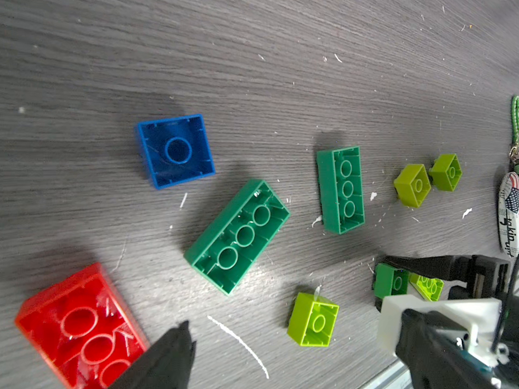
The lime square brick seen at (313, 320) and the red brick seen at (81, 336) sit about 15cm from each other.
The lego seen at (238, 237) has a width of 4cm.
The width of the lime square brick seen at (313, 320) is 4cm.
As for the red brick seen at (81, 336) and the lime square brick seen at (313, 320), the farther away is the lime square brick.
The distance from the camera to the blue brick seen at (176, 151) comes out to 14cm.
